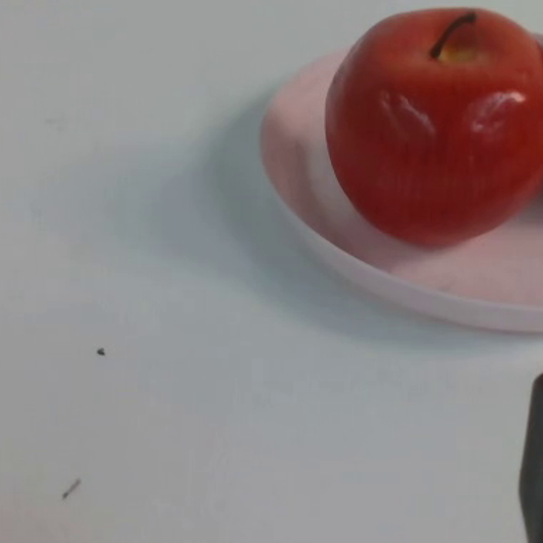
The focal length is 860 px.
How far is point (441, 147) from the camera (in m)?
0.267
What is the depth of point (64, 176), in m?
0.353
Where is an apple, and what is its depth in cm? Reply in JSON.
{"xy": [442, 117], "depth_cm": 26.4}
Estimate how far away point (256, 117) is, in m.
0.383
